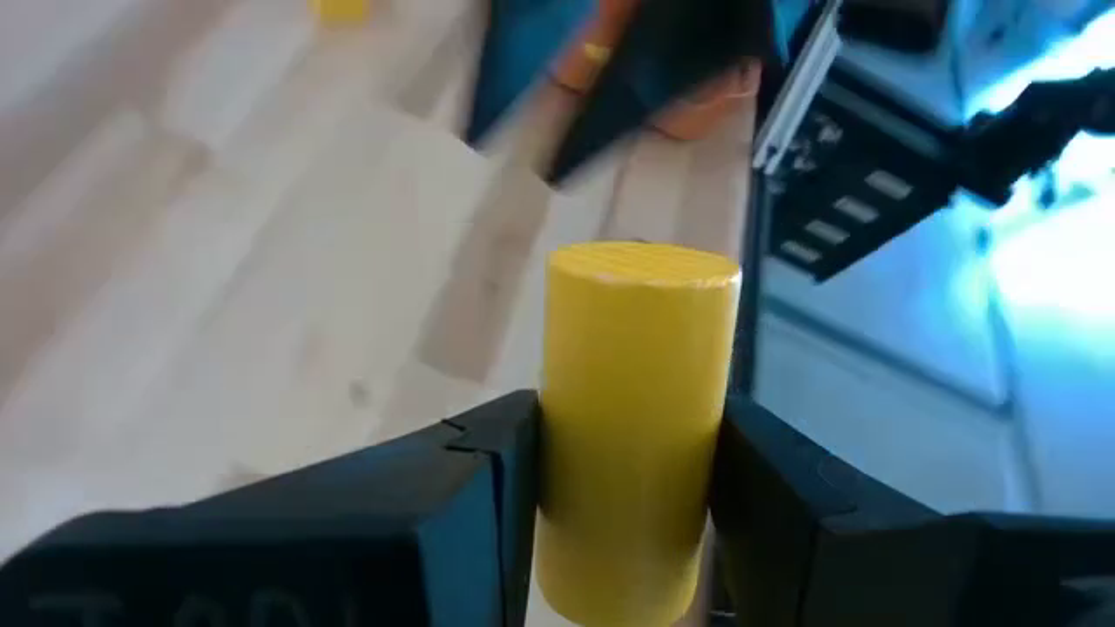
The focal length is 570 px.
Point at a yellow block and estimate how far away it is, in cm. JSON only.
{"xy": [640, 296], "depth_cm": 7.8}
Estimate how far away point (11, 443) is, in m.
0.21
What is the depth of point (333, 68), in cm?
34.7
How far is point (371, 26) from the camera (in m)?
0.37
